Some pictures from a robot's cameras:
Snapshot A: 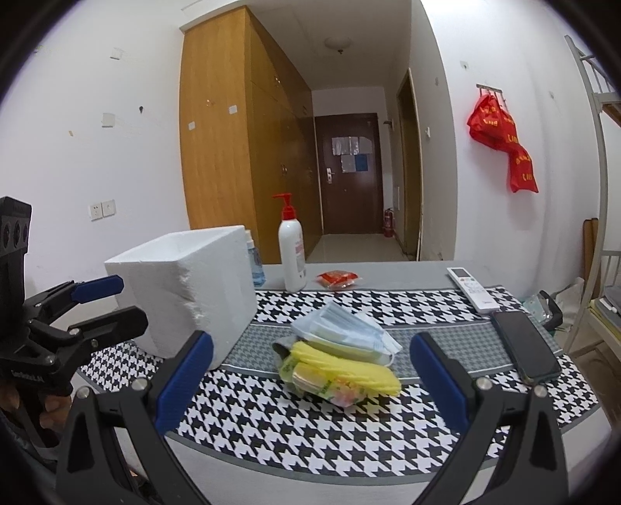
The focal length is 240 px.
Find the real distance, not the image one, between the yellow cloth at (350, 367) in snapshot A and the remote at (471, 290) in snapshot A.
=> 315 mm
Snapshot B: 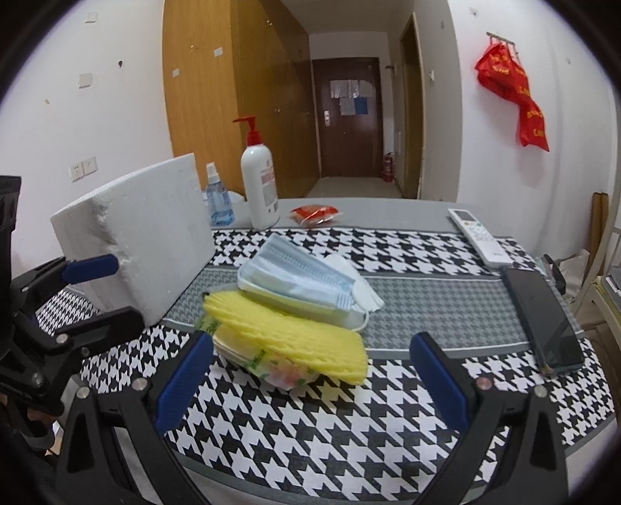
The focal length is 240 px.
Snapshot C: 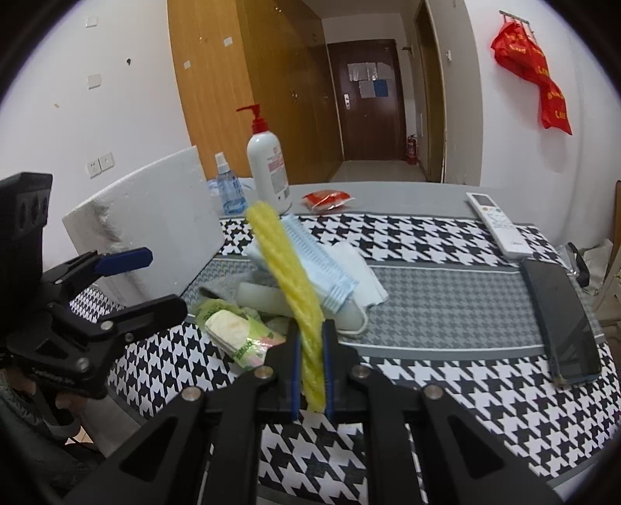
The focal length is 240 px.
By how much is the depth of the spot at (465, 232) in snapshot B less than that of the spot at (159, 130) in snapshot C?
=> 804 mm
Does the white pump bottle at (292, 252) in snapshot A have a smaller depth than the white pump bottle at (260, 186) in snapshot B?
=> no
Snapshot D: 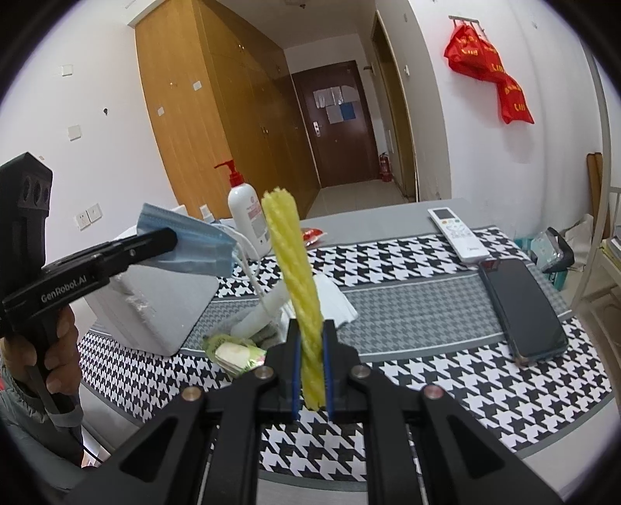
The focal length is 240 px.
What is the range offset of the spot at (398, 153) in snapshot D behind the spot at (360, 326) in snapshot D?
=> 2176 mm
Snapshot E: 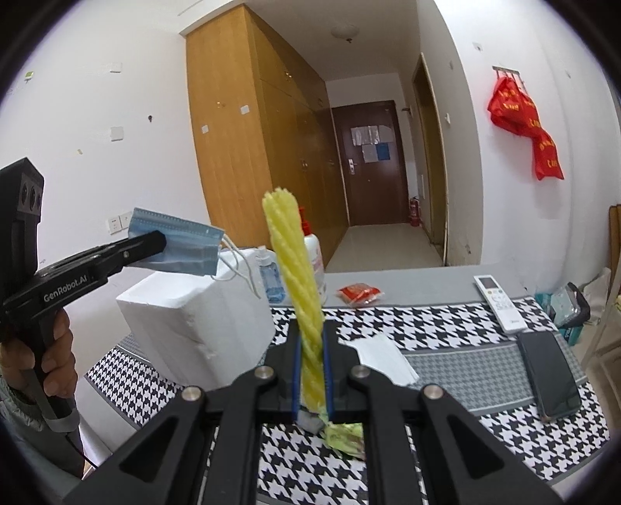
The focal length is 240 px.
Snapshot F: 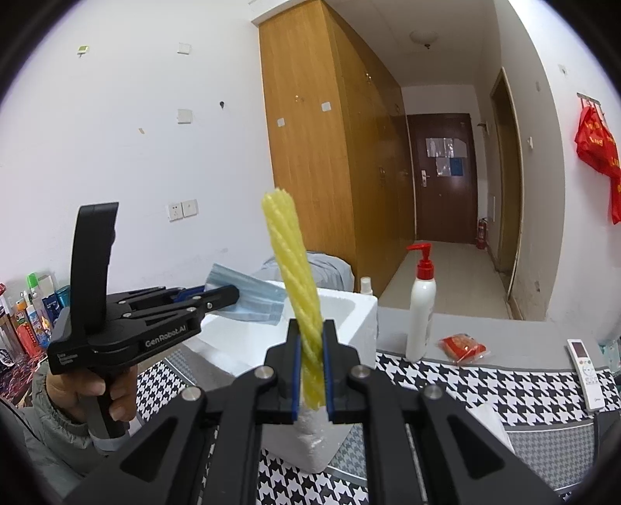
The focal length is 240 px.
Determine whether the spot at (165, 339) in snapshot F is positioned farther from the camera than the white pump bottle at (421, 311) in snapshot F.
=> no
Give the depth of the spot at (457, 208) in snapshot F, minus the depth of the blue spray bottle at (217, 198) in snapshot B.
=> 2651 mm
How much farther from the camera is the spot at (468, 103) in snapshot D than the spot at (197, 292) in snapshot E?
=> 578 mm
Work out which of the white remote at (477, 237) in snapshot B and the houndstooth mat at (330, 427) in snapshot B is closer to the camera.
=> the houndstooth mat
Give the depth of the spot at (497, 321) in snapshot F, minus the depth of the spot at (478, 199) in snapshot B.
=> -679 mm
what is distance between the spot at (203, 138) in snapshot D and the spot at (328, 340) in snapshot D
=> 1635 mm
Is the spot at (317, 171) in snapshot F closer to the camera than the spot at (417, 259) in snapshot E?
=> yes
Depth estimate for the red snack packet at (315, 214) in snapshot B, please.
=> 391 mm
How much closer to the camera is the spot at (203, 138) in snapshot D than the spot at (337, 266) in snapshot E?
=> 1240 mm
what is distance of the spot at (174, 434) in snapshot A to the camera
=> 178 mm
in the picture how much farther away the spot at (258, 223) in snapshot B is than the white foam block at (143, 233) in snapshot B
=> 198 mm
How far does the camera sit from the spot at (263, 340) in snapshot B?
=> 141 mm
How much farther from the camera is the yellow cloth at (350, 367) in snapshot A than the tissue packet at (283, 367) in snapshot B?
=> 71 mm
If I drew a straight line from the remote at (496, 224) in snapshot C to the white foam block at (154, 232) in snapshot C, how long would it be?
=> 433 mm
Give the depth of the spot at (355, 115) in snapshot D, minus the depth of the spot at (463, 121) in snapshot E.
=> 2092 mm
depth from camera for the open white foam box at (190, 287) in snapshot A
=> 242 mm
